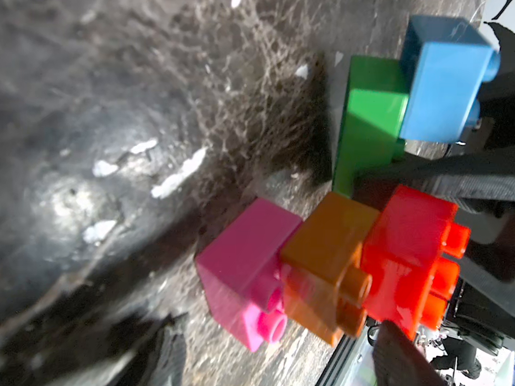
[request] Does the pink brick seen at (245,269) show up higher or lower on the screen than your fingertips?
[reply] In the photo, the pink brick seen at (245,269) appears higher than the fingertips.
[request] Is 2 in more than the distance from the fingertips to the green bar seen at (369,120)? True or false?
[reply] False
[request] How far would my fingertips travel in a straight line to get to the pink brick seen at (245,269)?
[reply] Looks like 22 mm.
